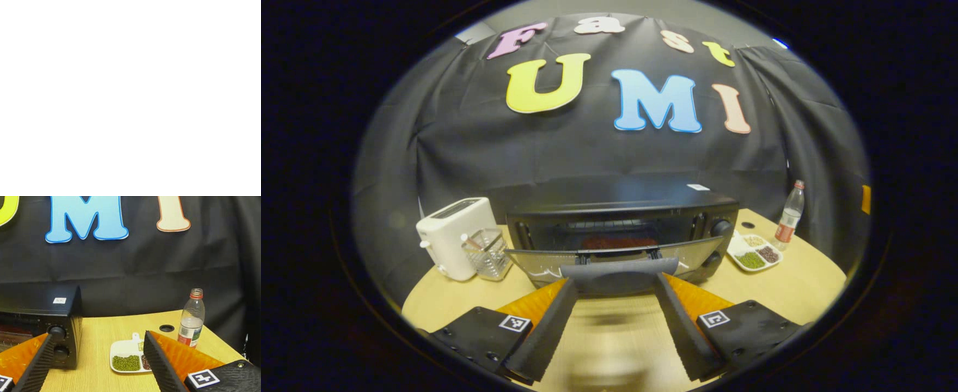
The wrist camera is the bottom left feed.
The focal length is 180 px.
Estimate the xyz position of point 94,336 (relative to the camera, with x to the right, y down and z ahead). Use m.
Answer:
(-0.114, 0.161, 0.575)

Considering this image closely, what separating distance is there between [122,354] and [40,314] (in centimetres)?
24.9

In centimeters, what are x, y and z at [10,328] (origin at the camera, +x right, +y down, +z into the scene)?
(-24.5, 9.6, 31.6)

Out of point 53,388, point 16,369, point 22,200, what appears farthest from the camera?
point 22,200

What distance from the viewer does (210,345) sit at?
0.511 metres

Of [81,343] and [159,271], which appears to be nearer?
[81,343]

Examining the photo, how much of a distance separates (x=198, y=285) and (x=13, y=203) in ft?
2.862

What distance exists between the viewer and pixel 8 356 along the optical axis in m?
0.094

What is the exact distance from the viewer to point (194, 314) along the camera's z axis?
1.368ft

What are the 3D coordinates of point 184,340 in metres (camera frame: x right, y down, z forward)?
(0.143, 0.139, 0.445)

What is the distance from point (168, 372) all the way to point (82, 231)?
2.056 ft

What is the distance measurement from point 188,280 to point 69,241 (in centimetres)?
51.3

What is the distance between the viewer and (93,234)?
617 millimetres

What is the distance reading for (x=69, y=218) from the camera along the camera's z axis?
0.581 metres

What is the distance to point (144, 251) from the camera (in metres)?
0.668

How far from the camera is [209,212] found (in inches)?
26.60

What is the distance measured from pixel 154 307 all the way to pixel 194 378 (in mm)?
662

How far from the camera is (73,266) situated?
2.098ft

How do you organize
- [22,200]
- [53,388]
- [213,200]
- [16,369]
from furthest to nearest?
[213,200] → [22,200] → [53,388] → [16,369]

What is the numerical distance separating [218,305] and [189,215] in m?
0.478

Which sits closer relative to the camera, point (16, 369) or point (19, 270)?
point (16, 369)

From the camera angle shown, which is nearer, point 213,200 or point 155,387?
point 155,387

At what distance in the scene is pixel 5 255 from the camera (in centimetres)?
57.6
